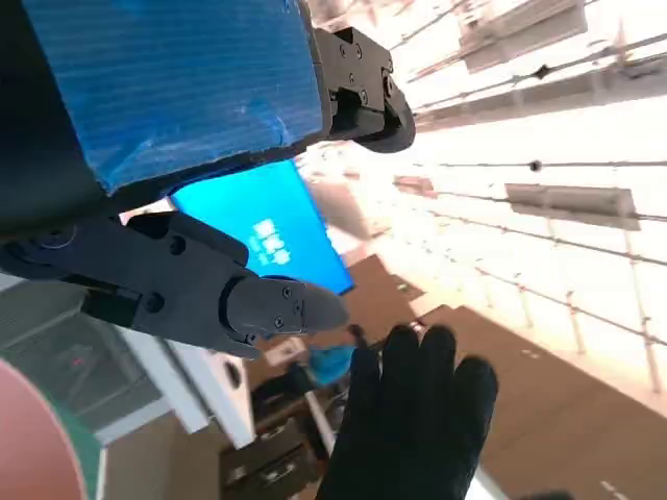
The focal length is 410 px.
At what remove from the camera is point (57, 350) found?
126.4 centimetres

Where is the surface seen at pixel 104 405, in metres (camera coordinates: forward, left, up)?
(1.248, 0.701, -0.472)

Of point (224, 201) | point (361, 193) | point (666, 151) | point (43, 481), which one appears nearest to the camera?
point (43, 481)

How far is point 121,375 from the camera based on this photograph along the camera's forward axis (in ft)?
4.171

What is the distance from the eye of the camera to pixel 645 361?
2.779 metres

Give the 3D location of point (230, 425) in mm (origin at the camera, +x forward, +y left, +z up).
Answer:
(1121, 279, -477)

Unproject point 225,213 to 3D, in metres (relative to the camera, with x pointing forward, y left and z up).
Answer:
(1.173, 0.306, 0.114)

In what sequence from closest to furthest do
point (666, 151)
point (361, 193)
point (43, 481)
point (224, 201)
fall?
point (43, 481), point (224, 201), point (666, 151), point (361, 193)

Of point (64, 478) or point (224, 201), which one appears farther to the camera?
point (224, 201)

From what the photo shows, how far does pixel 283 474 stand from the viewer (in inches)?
105.28

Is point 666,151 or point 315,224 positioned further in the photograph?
point 666,151

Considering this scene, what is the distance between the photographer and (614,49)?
2.179m

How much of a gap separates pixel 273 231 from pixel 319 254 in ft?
0.577

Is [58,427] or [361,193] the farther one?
[361,193]

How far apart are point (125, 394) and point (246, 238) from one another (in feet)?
2.029

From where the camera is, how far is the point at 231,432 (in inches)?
44.34

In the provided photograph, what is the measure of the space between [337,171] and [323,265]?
4.487m

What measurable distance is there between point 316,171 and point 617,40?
383.0 centimetres

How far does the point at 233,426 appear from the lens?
1124mm

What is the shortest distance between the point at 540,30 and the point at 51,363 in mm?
3090

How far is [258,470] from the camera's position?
2.751 m

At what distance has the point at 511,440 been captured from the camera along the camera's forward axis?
2.409 m

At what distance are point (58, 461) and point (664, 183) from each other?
114.52 inches
